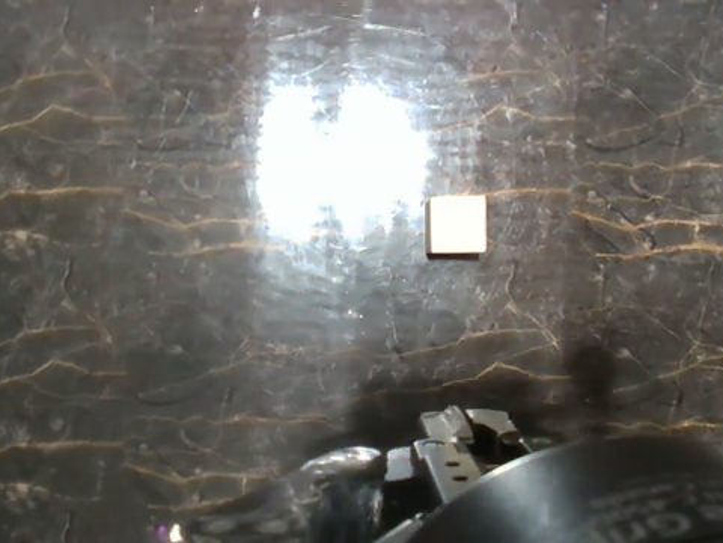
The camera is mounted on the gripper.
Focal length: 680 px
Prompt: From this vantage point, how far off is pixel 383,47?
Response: 0.393 m.

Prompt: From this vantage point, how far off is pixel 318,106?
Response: 0.393 m.

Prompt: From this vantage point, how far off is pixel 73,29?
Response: 0.393 m.

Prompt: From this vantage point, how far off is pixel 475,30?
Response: 0.392 m.

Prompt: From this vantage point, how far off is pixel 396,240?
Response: 0.394 m.

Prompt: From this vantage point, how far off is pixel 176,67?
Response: 0.393 m.

